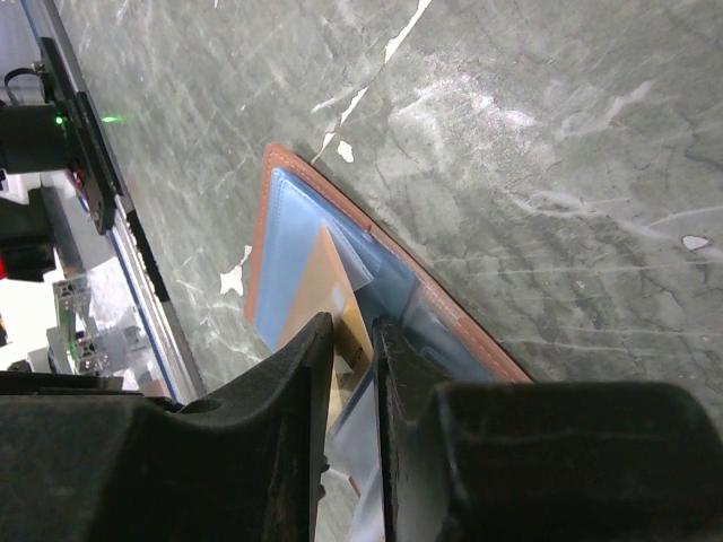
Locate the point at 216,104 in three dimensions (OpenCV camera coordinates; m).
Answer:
(-0.076, -0.080, 0.217)

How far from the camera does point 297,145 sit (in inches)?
6.89

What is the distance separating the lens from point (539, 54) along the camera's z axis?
0.323 feet

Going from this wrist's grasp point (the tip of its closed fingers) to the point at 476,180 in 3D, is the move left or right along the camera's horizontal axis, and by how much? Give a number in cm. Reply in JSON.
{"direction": "right", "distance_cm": 3.1}

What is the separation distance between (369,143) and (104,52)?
0.302 meters

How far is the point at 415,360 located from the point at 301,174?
100mm

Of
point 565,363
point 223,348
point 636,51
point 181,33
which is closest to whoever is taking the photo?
point 636,51

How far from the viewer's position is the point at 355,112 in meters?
0.147

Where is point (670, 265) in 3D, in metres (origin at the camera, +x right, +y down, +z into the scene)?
(0.061, 0.000, 0.089)

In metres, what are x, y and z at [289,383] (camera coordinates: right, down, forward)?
(-0.016, 0.023, 0.086)

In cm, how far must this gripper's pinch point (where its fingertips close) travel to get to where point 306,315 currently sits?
3.6

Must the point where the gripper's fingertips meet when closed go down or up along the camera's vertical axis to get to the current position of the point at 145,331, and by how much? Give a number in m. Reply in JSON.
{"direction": "down", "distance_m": 0.045}

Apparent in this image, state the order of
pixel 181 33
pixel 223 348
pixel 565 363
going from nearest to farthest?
pixel 565 363, pixel 181 33, pixel 223 348

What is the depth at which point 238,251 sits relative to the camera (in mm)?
238

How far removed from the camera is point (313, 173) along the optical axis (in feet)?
0.552

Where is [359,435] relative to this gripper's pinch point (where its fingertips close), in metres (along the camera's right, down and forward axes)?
(-0.001, 0.044, 0.011)

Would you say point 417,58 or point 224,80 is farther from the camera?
point 224,80

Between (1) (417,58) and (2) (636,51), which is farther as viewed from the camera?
(1) (417,58)

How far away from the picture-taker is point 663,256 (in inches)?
3.53

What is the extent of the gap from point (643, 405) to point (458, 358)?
0.338 ft

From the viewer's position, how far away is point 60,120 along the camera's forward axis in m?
0.422

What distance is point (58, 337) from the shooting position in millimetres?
968

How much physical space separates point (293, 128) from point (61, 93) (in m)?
0.382

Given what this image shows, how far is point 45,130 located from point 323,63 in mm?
394

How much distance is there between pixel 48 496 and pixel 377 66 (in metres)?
0.132

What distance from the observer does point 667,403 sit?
33 mm
